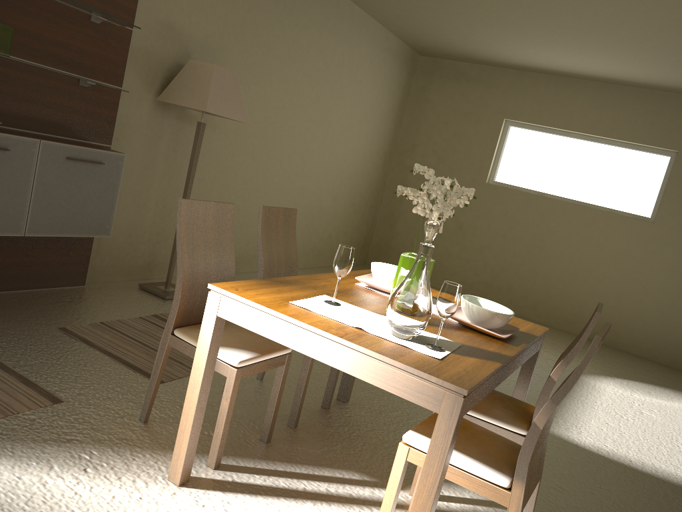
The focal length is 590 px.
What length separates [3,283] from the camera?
3779 millimetres

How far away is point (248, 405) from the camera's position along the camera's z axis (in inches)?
121

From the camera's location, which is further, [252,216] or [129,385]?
[252,216]

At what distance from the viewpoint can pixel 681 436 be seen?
4.37 metres

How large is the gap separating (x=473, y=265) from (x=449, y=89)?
2.37m

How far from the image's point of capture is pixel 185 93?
14.0 ft

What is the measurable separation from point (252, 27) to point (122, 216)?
6.55 ft

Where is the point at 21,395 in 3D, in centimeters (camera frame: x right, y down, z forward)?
(-141, 61, 261)

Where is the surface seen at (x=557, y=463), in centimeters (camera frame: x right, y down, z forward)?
(122, 117, 333)

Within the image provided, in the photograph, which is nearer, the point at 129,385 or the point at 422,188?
the point at 422,188

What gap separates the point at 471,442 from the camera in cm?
210

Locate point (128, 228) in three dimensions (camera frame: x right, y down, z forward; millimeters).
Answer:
(-1646, -214, 4584)

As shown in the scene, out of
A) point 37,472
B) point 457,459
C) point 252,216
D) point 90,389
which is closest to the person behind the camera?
point 457,459

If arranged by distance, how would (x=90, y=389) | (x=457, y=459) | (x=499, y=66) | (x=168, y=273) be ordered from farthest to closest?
1. (x=499, y=66)
2. (x=168, y=273)
3. (x=90, y=389)
4. (x=457, y=459)

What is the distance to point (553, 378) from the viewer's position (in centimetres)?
235

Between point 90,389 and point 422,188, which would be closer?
point 422,188

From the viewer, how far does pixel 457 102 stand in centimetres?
787

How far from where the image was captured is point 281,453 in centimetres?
268

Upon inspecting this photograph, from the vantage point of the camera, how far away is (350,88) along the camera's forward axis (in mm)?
6786

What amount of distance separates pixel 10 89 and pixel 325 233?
4239mm

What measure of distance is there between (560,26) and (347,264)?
13.9ft

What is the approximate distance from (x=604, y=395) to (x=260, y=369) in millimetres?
3598

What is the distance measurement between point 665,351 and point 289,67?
5233mm
